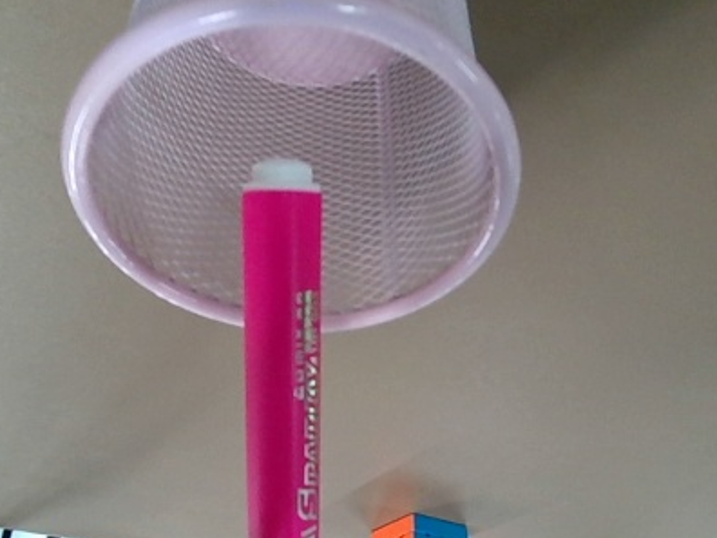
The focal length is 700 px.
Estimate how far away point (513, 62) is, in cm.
21.8
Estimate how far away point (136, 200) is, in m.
0.155
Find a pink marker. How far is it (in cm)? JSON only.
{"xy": [281, 198], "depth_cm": 11.5}
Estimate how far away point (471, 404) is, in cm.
41.0
